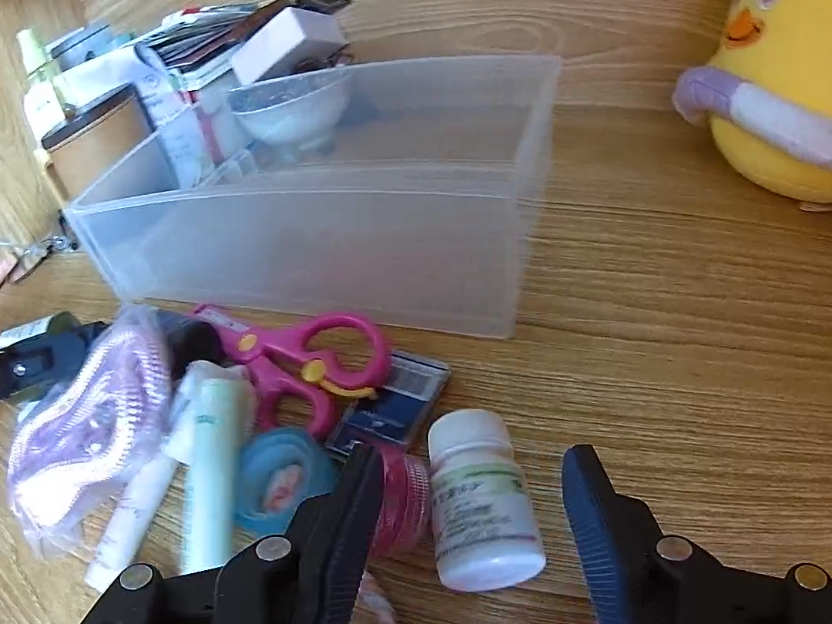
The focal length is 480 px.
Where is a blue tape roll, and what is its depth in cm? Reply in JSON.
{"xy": [283, 464], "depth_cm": 15.0}
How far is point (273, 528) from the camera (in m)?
0.13
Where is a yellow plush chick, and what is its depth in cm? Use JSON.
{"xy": [810, 26], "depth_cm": 15.0}
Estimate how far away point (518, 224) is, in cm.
14.9
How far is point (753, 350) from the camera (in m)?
0.17
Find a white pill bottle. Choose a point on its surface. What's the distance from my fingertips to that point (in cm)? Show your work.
Where the fingertips would meet: pixel (473, 472), depth ≈ 12.9 cm
White pill bottle: pixel (488, 544), depth ≈ 10.4 cm
Forward = object depth - fingertip depth = 10.4 - 12.9 = -2.5 cm
Right of the fingertips ≈ 0.3 cm
Down from the fingertips ≈ 1.1 cm
Straight-line distance = sqrt(forward^2 + right^2 + down^2) = sqrt((-2.5)^2 + 0.3^2 + 1.1^2) = 2.7 cm
